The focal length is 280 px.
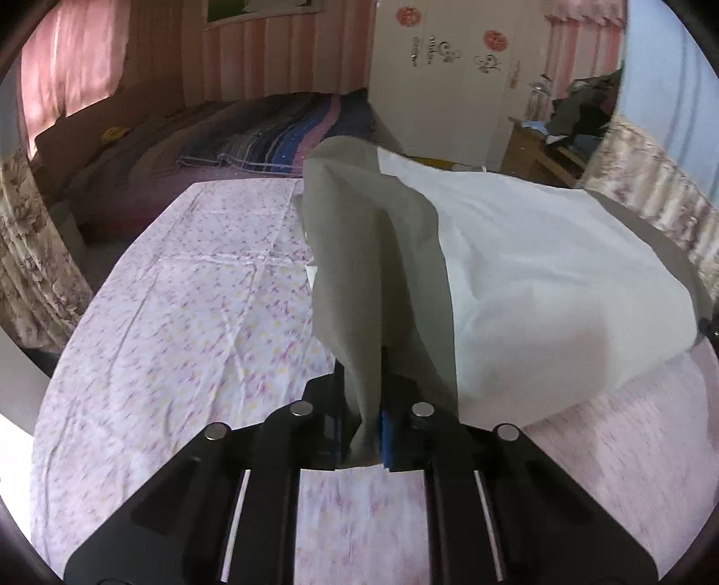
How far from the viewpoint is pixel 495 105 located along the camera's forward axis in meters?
1.86

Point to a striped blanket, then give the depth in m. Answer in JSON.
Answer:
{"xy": [288, 135], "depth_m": 1.116}

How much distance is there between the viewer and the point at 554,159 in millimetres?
1207

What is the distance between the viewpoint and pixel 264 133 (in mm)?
1125

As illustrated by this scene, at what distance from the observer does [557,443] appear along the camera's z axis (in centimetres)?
12.6

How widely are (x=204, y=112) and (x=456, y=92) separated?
7.179 feet

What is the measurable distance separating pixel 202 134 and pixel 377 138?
153.5 centimetres

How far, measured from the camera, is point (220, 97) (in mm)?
2291

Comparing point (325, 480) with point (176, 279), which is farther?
point (176, 279)

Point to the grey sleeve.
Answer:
[373, 270]

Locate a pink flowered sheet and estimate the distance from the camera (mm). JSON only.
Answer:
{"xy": [180, 324], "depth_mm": 188}

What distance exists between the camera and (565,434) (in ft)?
0.42

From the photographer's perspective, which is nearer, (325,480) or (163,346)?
(325,480)

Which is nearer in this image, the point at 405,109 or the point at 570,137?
the point at 570,137

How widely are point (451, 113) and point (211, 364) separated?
2.57 m

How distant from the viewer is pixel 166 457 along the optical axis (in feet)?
0.39

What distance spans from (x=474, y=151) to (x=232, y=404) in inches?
107.25

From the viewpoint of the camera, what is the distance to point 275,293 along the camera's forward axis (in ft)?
0.72

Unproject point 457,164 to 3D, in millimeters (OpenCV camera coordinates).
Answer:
(925, -1181, 2330)

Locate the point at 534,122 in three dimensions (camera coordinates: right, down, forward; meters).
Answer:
(1.185, -1.127, 1.348)
